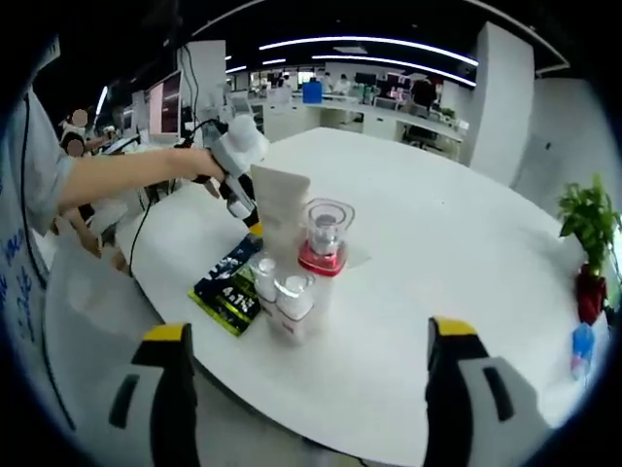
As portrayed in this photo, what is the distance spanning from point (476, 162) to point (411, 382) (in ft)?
8.779

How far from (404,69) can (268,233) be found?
17.277 feet

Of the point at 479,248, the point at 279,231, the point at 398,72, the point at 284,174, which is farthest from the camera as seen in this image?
the point at 398,72

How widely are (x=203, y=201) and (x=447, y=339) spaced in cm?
53.2

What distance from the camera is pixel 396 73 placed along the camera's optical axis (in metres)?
3.252

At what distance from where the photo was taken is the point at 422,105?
264.3 centimetres

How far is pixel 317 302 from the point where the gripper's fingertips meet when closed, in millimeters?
54

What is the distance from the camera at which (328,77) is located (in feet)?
13.154

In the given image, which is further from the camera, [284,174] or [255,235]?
[255,235]

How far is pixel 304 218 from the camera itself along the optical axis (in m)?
0.159

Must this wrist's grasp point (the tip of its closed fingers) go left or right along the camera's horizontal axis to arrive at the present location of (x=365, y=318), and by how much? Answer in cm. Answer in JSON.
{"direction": "right", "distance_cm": 6.3}

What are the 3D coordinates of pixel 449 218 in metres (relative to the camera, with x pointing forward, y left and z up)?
(0.426, -0.350, 0.034)

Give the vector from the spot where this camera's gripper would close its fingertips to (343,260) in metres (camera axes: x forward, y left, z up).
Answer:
(0.040, -0.017, 0.032)

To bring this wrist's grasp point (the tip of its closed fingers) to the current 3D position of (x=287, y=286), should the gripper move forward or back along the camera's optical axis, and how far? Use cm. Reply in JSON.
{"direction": "forward", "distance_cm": 2.6}

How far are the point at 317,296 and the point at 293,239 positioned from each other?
0.054 m

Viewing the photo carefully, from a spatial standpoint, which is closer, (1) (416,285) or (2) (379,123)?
(1) (416,285)

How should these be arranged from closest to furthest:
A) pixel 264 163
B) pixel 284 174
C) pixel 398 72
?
pixel 284 174
pixel 264 163
pixel 398 72

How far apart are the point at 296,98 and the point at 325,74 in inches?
87.79

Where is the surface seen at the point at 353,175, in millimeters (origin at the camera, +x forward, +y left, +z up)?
(575, -127, 166)

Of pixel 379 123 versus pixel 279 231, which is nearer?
pixel 279 231

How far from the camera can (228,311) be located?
24.8 cm

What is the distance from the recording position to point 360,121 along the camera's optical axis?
396.9 cm

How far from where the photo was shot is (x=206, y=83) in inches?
116.07

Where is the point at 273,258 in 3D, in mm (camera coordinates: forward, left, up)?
(179, 32, -23)

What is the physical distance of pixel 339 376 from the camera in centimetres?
18.9

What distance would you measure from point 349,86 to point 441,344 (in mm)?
5366

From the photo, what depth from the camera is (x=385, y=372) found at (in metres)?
0.188
